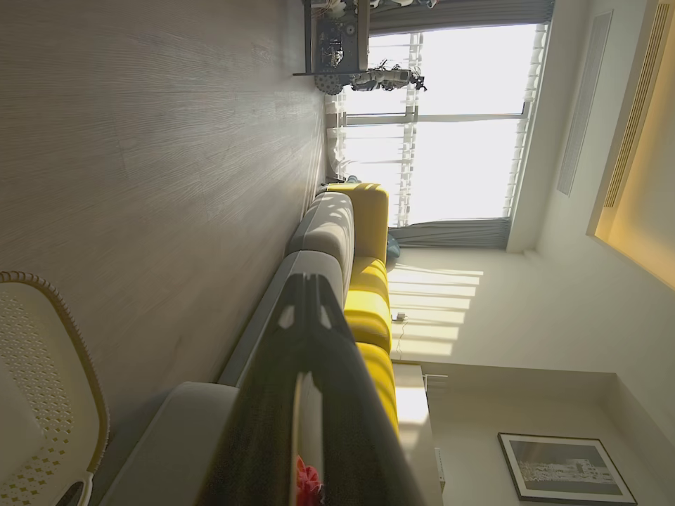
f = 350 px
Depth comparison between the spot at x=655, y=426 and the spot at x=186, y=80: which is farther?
spot at x=655, y=426
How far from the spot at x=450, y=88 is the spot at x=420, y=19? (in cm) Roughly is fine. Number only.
75
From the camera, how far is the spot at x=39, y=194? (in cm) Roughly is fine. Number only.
48
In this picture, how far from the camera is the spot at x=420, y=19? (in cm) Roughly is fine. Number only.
320
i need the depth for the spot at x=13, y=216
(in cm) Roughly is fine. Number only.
44
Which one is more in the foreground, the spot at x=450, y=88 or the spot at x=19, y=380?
spot at x=19, y=380
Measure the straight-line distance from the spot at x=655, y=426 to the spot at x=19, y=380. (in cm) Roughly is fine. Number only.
324
